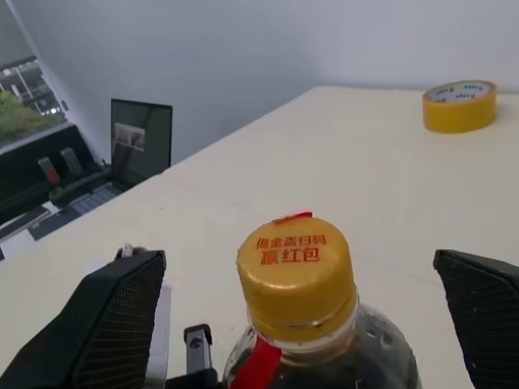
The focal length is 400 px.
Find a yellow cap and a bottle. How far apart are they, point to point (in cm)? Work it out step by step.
Yellow cap: pixel (295, 266), depth ≈ 8.9 cm
Bottle: pixel (319, 367), depth ≈ 10.4 cm
Difference in the image plane ≈ 2.9 cm
Depth difference = 10.4 - 8.9 = 1.5 cm
Distance = √(difference in the image plane² + depth difference²) = √(2.9² + 1.5²) = 3.3 cm
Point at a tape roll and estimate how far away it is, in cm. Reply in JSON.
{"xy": [460, 107], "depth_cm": 52.1}
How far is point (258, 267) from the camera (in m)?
0.092
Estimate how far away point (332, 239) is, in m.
0.094
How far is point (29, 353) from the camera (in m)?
0.061
